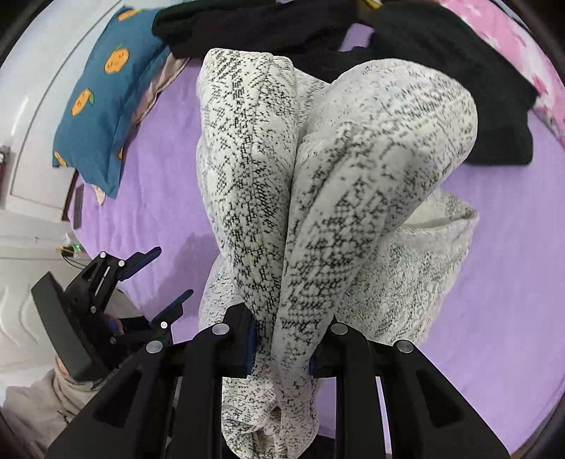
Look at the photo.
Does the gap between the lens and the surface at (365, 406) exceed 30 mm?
yep
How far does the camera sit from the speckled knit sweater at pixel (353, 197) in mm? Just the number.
67
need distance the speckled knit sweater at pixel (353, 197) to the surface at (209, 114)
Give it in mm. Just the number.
78
